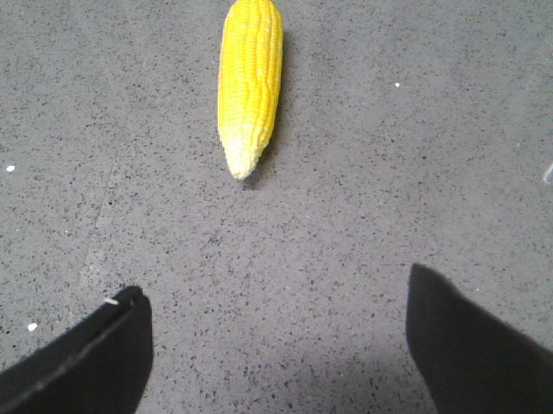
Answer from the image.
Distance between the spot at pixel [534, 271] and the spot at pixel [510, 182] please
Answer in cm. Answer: About 6.9 cm.
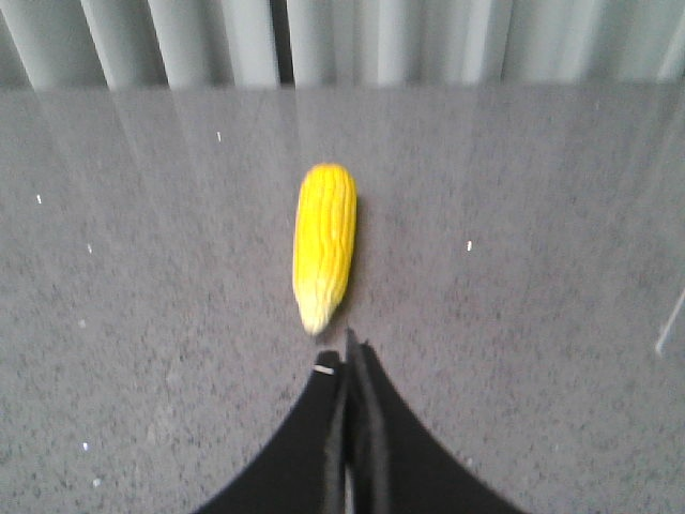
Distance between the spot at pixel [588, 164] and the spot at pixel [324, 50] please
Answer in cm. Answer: About 35.8 cm.
